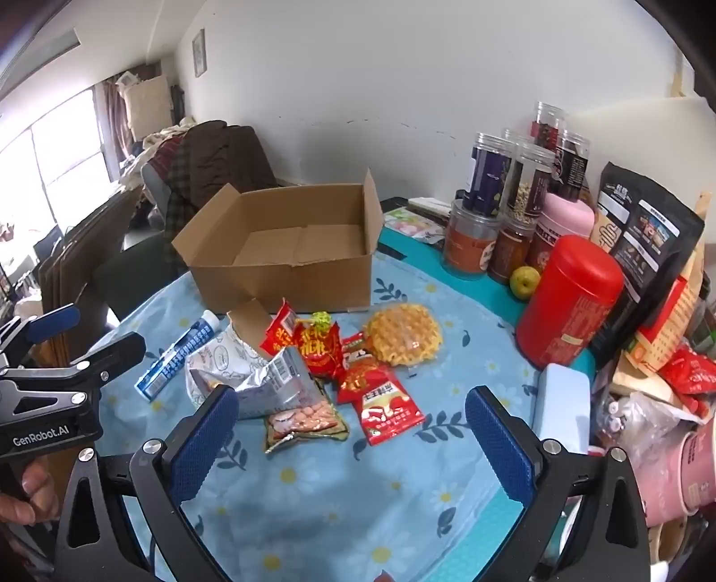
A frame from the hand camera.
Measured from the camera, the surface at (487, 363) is 11.7 in away.
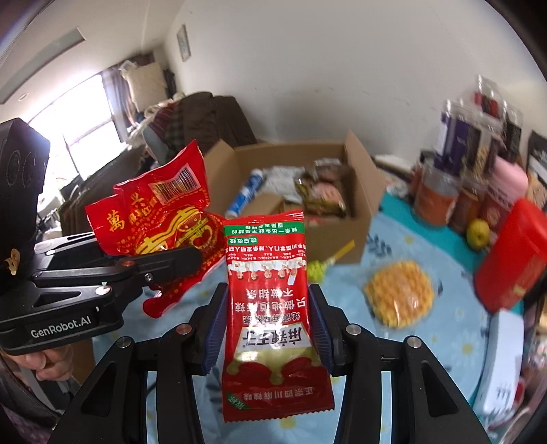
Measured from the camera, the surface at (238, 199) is 14.7 in away.
